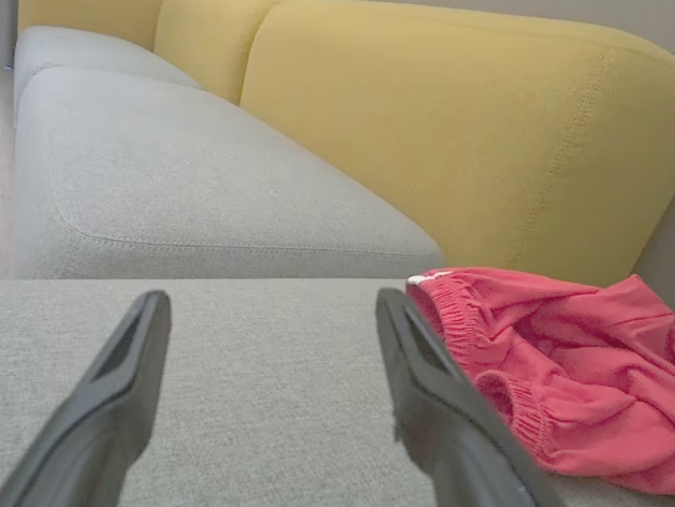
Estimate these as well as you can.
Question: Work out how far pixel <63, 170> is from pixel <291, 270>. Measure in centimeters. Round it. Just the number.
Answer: 31

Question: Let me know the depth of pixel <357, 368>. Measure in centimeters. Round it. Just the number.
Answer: 33

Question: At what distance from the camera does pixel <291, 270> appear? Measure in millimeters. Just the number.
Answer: 617

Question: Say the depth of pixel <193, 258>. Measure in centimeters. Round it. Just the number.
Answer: 55

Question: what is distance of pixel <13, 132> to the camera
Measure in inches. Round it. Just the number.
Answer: 68

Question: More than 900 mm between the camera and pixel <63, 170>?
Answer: no

